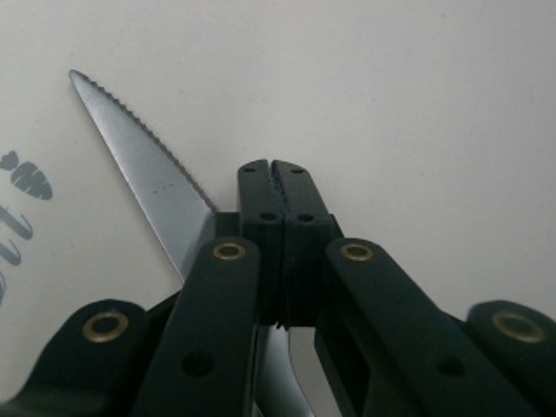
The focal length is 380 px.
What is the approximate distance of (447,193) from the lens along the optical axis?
123 mm

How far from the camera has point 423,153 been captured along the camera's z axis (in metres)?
0.126

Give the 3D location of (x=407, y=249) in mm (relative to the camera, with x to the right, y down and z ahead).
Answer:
(38, 12, 117)

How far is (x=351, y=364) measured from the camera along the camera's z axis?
6.8 centimetres

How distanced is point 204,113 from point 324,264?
0.226 feet

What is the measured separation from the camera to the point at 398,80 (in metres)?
0.133

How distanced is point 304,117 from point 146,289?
0.238ft

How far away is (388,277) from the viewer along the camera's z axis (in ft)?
0.224

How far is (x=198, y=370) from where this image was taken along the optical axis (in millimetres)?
50

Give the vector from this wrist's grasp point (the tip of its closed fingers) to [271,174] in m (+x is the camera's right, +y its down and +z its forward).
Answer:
(-0.001, -0.011, -0.008)

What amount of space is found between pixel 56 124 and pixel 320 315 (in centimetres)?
9.8

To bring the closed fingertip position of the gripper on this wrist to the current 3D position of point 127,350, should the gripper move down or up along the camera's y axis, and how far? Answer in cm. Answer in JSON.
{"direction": "down", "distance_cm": 1.8}

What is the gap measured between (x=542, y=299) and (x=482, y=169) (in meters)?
0.042

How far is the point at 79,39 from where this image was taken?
0.397 feet

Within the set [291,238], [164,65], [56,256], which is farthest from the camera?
[164,65]

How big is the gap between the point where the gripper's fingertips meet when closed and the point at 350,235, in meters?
0.023

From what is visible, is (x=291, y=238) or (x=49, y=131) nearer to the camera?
(x=291, y=238)

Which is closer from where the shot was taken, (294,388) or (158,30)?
(294,388)

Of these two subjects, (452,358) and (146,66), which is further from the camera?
(146,66)

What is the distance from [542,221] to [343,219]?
0.208ft

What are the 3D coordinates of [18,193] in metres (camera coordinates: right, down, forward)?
(-0.077, -0.004, 0.105)

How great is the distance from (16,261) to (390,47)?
139 millimetres

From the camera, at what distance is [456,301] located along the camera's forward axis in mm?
114

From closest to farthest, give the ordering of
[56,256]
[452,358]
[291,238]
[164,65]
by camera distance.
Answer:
1. [452,358]
2. [291,238]
3. [56,256]
4. [164,65]

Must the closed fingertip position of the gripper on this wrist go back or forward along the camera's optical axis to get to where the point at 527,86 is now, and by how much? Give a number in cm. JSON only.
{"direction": "forward", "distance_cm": 2.6}

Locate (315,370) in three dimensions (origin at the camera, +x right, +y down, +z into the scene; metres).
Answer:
(0.009, 0.040, 0.094)

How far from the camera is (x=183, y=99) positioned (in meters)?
0.120
